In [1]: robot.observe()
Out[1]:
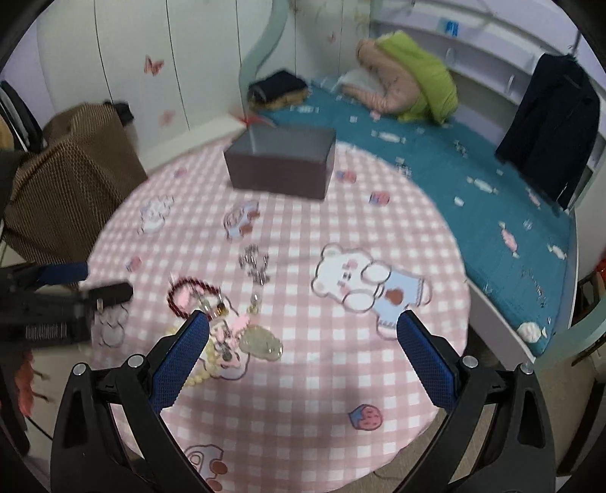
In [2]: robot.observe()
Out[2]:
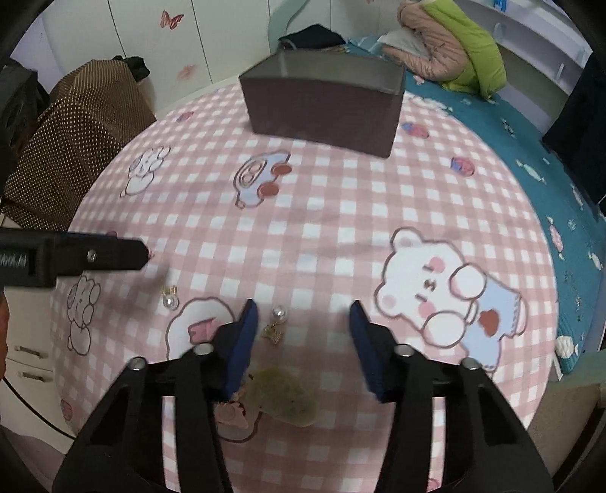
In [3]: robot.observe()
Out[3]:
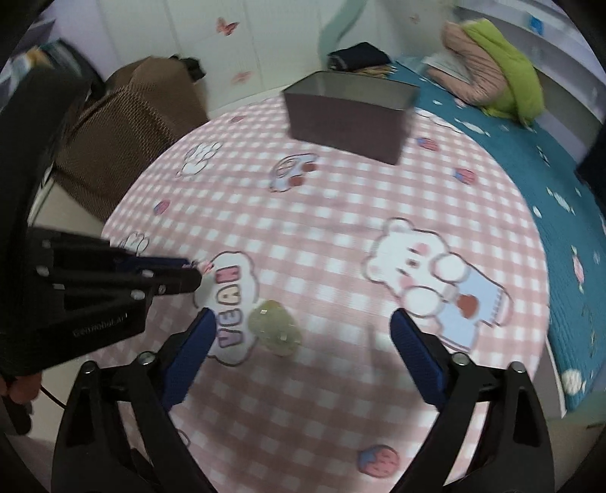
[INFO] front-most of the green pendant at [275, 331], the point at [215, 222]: green pendant at [275, 331]
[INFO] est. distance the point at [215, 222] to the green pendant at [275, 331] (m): 0.127
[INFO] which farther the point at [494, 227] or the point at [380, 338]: point at [494, 227]
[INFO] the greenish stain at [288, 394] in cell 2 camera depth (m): 0.111
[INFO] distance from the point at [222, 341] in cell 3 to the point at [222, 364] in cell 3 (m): 0.018
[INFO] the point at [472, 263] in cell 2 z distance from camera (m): 0.140
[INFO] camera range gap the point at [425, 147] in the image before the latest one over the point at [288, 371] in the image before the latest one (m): 0.077
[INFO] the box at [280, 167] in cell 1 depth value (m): 0.287
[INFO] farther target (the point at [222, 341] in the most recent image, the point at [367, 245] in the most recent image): point at [367, 245] in the most recent image
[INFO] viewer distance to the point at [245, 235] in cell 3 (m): 0.207
